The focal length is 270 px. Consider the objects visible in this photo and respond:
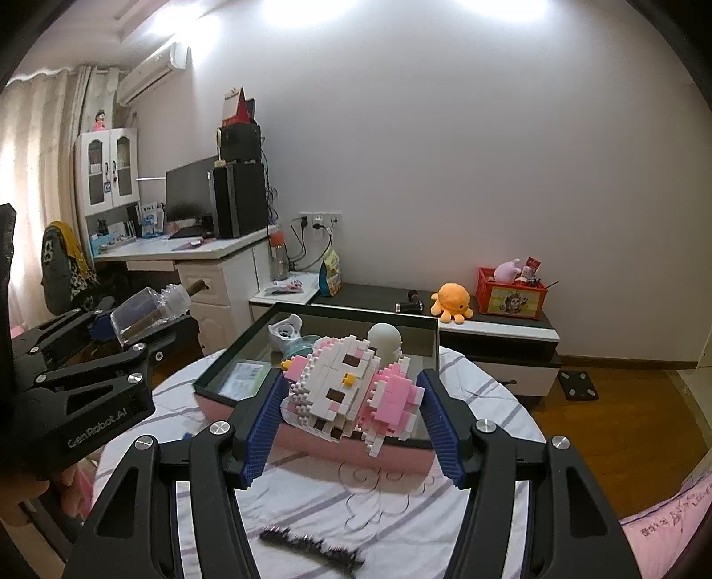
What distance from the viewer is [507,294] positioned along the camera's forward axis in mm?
1080

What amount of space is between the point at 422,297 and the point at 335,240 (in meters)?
0.53

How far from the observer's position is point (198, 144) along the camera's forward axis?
1.36 metres

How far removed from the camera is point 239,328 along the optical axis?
121.1 centimetres

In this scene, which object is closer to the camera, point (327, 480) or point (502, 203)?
point (327, 480)

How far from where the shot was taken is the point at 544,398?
1.11 metres

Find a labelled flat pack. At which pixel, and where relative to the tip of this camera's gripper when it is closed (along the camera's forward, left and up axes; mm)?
[243,379], offset (192, 137, -57)

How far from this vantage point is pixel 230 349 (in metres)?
0.35

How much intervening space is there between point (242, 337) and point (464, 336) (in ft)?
3.05

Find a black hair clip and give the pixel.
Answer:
(312, 548)

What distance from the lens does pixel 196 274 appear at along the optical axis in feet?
3.57

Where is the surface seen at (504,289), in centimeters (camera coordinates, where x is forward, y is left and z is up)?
(107.7, -68.2, 7.0)

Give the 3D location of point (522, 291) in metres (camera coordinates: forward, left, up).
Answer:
(1.054, -0.770, 0.061)

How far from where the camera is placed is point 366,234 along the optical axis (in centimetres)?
136.2

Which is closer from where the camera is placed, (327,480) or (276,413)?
(276,413)

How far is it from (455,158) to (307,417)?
4.356 ft

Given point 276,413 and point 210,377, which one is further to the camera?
point 210,377

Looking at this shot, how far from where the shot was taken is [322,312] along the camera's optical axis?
0.45 meters

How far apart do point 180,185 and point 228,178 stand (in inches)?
23.31
